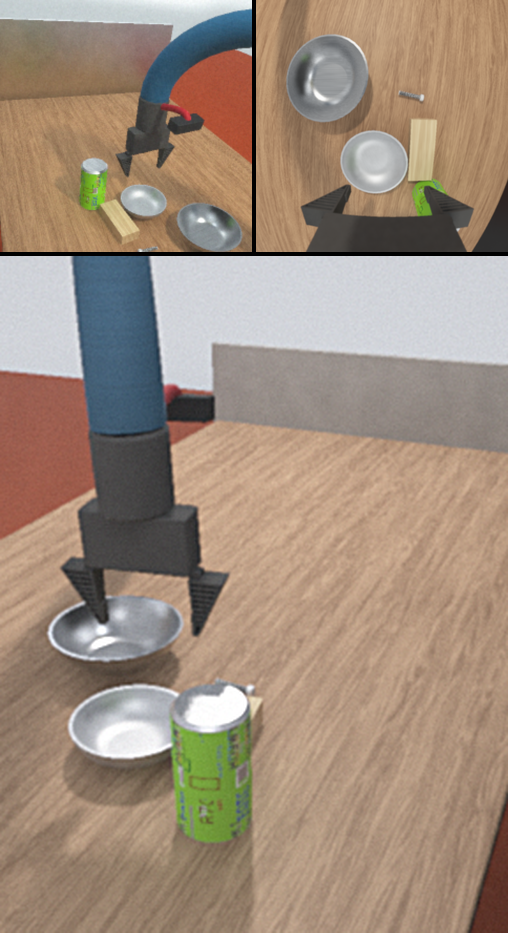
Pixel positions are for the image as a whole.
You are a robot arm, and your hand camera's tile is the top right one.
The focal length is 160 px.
What depth would a depth sensor at the camera report for the block at pixel (421, 149)? Roughly is fine. Answer in a sentence. In this image, the depth of the block at pixel (421, 149) is roughly 28 centimeters.
So how far is the bolt at pixel (412, 95) from the bowl at pixel (374, 161)? Roughly is fine. Answer in a sentence. Between the bolt at pixel (412, 95) and the bowl at pixel (374, 161), the distance is 14 centimeters.
Checking: how far is the surface at (408, 2) from the block at pixel (421, 149)? Roughly is fine. Answer in a sentence. The distance from the surface at (408, 2) to the block at pixel (421, 149) is 30 centimeters.
Estimate how far from the lens the bolt at pixel (412, 95) is. Roughly is fine. Answer in a sentence. The estimated depth of the bolt at pixel (412, 95) from the camera is 28 centimeters.
